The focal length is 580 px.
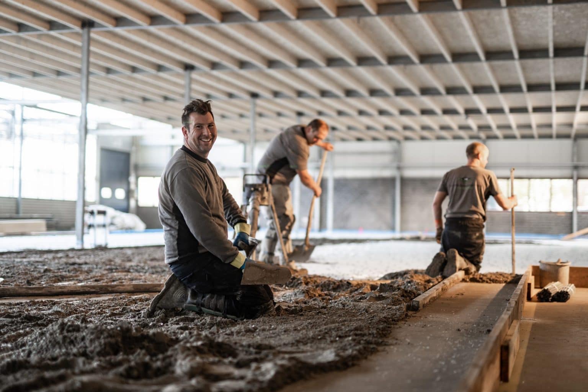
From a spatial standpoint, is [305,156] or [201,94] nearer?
[305,156]

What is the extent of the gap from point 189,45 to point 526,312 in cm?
837

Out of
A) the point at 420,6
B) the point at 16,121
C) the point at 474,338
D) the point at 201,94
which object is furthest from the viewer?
the point at 16,121

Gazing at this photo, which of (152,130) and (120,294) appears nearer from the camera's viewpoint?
(120,294)

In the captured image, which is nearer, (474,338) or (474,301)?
(474,338)

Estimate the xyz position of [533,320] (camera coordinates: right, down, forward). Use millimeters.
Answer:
(1907, 994, 4582)

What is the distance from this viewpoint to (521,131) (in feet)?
71.3

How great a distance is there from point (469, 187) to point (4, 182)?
17.3m

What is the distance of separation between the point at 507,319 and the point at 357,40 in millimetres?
8910

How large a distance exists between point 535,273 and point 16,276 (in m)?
5.74

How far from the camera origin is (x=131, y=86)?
15.5 metres

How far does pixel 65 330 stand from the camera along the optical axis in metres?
2.84

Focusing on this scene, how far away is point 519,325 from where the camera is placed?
3643mm

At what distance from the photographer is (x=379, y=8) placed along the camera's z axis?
920cm

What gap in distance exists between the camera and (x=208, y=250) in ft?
12.3

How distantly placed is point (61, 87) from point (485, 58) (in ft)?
36.4

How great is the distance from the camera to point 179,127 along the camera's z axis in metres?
22.0

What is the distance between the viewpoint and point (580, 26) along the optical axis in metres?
10.2

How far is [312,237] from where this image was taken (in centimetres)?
1866

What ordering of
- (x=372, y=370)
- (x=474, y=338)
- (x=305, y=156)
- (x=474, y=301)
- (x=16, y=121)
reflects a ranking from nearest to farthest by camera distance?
(x=372, y=370) < (x=474, y=338) < (x=474, y=301) < (x=305, y=156) < (x=16, y=121)

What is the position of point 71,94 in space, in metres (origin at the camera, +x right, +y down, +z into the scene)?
(-6.53, -2.99, 16.94)

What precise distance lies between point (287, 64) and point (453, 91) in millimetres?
5195

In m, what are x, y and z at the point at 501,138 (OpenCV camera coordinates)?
(8.47, -2.35, 23.50)
